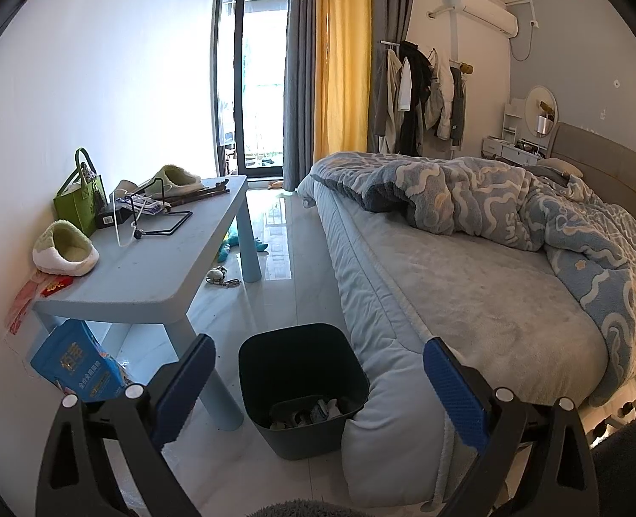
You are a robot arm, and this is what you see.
The real-world distance between the bed at (x=469, y=289) and the dark trash bin at (x=303, y=387) is approximately 484 mm.
From the viewpoint of this photo, the dark trash bin at (x=303, y=387) is 634 mm away.
Between pixel (x=499, y=285) and pixel (x=286, y=128), the one more in the foreground is pixel (x=499, y=285).
Pixel (x=296, y=434) has a depth from the camera of 363 mm.
Measured from the camera, the farther of the light blue table at (x=150, y=272) and pixel (x=283, y=244) is pixel (x=283, y=244).
The camera is separated from the bed at (x=469, y=289) by 373 mm.
Of pixel (x=470, y=175) and pixel (x=284, y=48), nearest the camera position is pixel (x=470, y=175).
The camera is separated from pixel (x=403, y=65) by 1498 mm.
